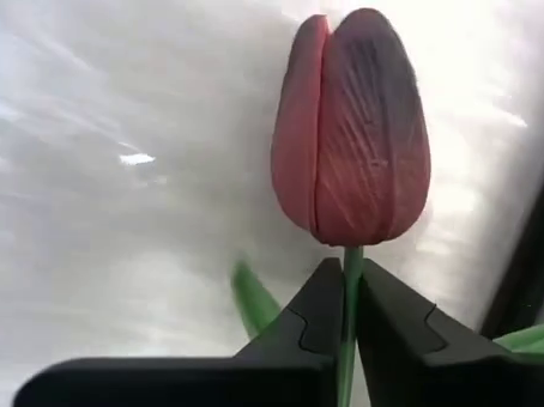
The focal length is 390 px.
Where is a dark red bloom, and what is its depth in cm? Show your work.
Pixel: (350, 144)
Endpoints: (276, 127), (424, 127)
Size in pixels = 424 - 276 = 148 px
Real size ≈ 3.3 cm
Distance from the camera = focal length · real size / size in pixels = 390 · 3.3 / 148 = 8.7 cm
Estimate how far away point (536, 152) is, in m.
0.122
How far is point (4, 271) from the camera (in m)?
0.104
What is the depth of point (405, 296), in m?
0.080
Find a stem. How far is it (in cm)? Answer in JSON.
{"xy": [352, 251], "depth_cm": 9.4}
